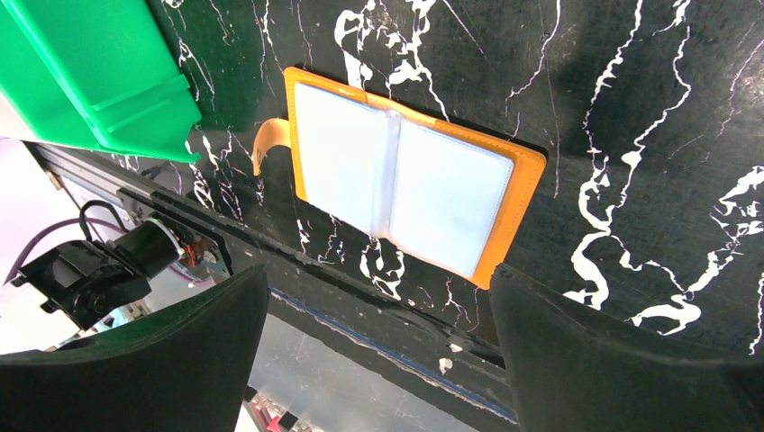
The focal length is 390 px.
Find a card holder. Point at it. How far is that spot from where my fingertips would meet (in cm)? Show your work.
Where the fingertips would meet: pixel (377, 270), depth: about 14.9 cm
Card holder: pixel (405, 180), depth: about 23.0 cm
Forward = object depth - fingertip depth = 23.0 - 14.9 = 8.1 cm
Right of the fingertips: about 1.5 cm
Down from the fingertips: about -4.2 cm
Straight-line distance = sqrt(forward^2 + right^2 + down^2) = sqrt(8.1^2 + 1.5^2 + (-4.2)^2) = 9.2 cm
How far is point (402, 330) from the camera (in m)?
0.36
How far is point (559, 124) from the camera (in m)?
0.17
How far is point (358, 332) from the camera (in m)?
0.41
